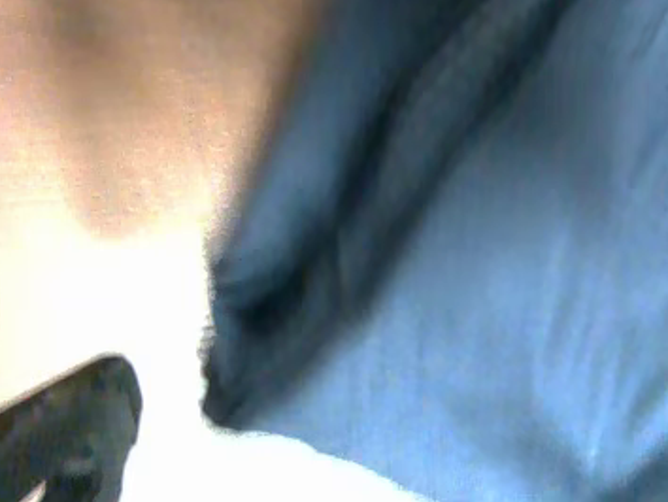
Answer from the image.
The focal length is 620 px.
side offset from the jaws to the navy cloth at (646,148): Right by 7.5cm.
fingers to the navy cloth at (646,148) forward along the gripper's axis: 12.0cm.
